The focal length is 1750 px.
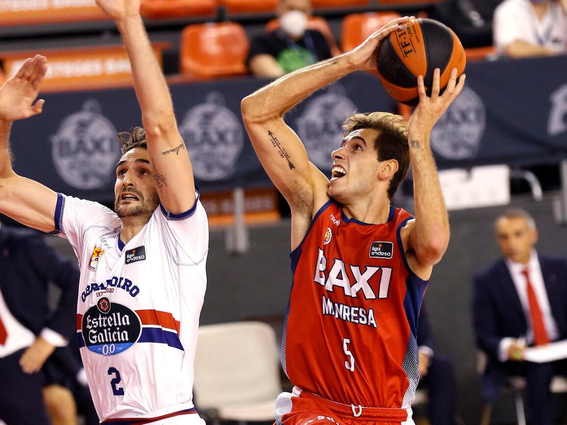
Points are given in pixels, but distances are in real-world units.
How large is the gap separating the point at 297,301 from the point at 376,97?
697 cm

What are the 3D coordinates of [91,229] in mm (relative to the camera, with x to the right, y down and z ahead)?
(-834, 73, 7613)

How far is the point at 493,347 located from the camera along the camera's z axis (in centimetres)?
1430

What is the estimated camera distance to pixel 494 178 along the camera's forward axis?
57.5ft

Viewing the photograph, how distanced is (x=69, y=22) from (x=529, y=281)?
7946 millimetres

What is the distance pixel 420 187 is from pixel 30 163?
735 cm

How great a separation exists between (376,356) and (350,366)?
0.12 m

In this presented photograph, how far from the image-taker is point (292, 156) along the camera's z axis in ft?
26.8

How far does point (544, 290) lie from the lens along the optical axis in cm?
1494

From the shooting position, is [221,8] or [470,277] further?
[221,8]

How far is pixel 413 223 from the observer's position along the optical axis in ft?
25.7

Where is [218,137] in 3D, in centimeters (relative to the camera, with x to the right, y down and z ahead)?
(-54, -62, 1453)

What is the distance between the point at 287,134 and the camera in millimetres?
8235

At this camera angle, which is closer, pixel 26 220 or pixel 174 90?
pixel 26 220

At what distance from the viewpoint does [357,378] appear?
25.2ft

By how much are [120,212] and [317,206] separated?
1.34 m

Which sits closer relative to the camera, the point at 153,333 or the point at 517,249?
the point at 153,333

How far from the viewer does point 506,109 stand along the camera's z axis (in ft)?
49.8

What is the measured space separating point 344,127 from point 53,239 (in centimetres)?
731

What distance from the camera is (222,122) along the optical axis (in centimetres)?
1453

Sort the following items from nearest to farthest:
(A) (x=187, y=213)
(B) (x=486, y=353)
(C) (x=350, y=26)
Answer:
(A) (x=187, y=213)
(B) (x=486, y=353)
(C) (x=350, y=26)

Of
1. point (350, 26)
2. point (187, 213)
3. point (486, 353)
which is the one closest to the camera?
point (187, 213)

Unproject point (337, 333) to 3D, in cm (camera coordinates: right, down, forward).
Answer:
(24, 54, 777)
